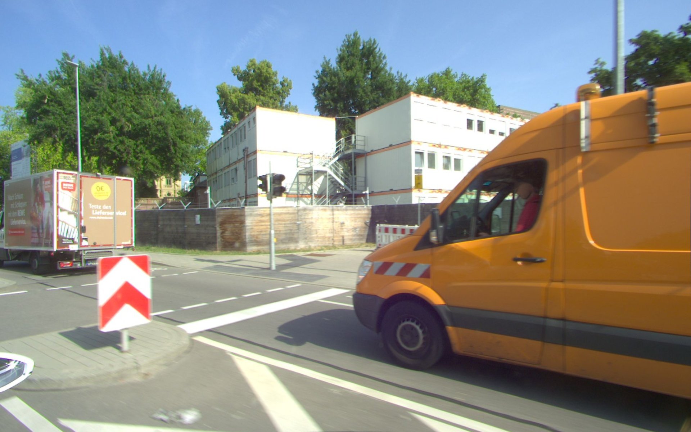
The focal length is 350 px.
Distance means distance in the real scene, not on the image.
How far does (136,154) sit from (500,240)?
33854 mm

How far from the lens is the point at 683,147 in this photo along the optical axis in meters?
2.61

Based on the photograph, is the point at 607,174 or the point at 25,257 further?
the point at 25,257

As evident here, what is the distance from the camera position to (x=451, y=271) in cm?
355

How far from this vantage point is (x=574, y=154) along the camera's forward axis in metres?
3.00

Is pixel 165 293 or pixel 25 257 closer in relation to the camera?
pixel 165 293

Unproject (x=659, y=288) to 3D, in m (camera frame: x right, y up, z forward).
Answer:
(2.30, -0.47, 2.59)

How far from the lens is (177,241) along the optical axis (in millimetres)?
18645

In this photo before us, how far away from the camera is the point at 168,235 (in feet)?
62.5

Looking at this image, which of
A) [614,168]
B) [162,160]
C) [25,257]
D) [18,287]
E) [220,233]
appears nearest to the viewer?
[614,168]

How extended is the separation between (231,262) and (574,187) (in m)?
12.3

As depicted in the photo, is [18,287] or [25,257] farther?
[25,257]

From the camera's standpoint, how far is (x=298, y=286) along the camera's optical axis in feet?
29.6

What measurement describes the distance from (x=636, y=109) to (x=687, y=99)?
30cm

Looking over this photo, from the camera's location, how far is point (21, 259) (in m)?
12.9

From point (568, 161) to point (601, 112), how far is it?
0.46 meters

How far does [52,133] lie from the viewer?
96.0 feet

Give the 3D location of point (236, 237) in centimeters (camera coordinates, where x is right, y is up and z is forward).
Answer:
(-512, -67, 1659)

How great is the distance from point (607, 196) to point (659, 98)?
0.81m

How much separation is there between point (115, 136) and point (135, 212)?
21.6 metres

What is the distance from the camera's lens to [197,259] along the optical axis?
14250 millimetres

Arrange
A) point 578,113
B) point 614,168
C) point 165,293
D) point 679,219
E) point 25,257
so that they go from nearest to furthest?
point 679,219
point 614,168
point 578,113
point 165,293
point 25,257

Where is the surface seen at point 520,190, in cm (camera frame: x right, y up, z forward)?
(232, 41, 469)
